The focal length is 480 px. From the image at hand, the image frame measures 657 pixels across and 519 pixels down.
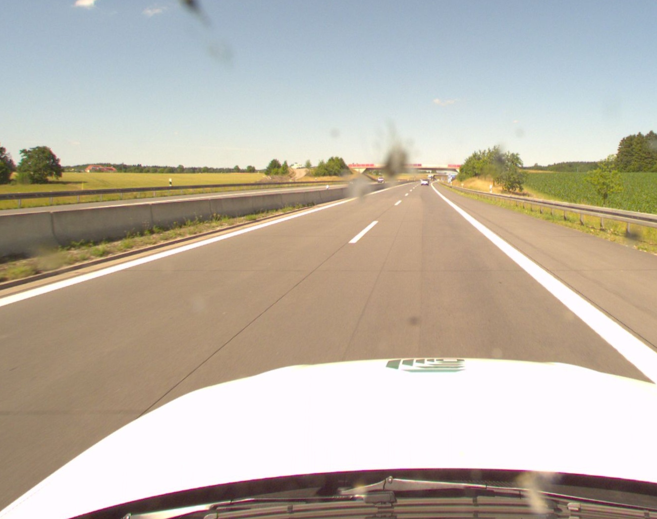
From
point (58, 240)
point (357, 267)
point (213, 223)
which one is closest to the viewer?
point (357, 267)

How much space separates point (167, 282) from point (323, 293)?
2.58 meters

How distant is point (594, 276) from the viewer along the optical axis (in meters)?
6.95

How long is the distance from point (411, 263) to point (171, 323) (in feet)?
14.4

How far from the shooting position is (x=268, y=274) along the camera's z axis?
27.2ft

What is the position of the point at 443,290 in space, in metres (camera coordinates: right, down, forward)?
(1.59, 0.42, 6.53)

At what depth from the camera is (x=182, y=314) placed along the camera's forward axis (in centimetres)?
600

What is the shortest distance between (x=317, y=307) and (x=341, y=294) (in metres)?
0.65

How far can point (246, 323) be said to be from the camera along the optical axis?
5.59 metres

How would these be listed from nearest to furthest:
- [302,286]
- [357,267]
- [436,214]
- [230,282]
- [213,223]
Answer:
1. [302,286]
2. [230,282]
3. [357,267]
4. [213,223]
5. [436,214]

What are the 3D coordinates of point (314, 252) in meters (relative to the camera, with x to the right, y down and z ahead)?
(-0.20, -0.16, 10.34)

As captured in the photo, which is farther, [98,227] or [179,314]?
[98,227]

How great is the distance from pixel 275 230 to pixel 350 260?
614 centimetres

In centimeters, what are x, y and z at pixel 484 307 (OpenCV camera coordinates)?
(186, 57, 560)

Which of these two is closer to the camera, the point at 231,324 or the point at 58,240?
the point at 231,324

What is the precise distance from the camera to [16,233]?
34.2 ft

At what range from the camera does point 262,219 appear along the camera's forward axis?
1960cm

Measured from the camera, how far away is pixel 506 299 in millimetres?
6011

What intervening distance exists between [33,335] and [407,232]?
32.6 ft

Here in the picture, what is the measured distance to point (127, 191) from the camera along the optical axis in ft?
114

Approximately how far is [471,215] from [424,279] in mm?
13443

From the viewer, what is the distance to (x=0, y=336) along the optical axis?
18.6 ft

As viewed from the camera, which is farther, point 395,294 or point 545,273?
point 545,273
